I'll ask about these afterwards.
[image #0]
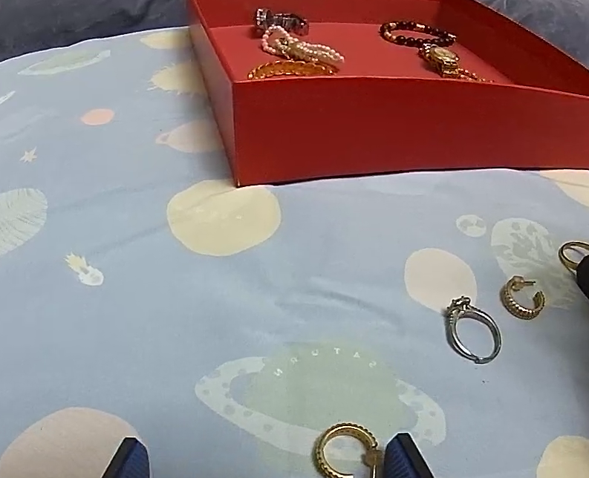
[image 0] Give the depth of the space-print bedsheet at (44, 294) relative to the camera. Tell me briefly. Roughly 151 millimeters from the viewpoint.
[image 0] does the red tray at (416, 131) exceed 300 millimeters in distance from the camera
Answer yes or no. no
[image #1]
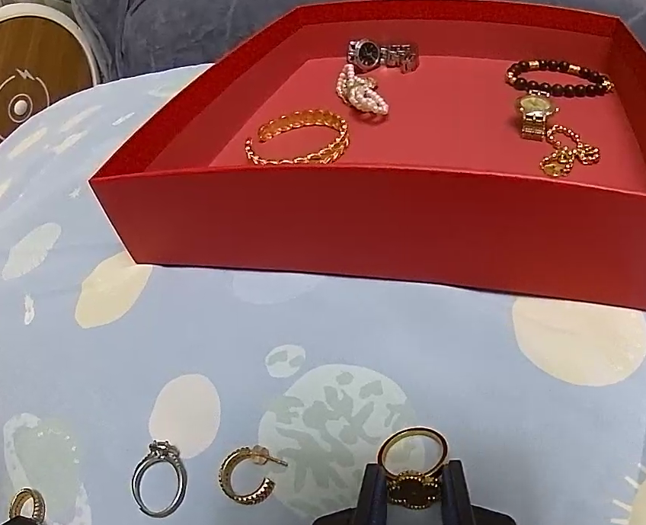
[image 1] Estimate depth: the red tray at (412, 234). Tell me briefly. Its depth is about 152 millimeters.
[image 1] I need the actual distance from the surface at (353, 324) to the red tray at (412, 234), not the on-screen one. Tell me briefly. Close to 37 millimeters.
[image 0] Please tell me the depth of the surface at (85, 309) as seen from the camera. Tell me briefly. It's about 147 millimeters away.
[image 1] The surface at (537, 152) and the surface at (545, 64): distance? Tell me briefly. Somewhere around 122 millimeters.
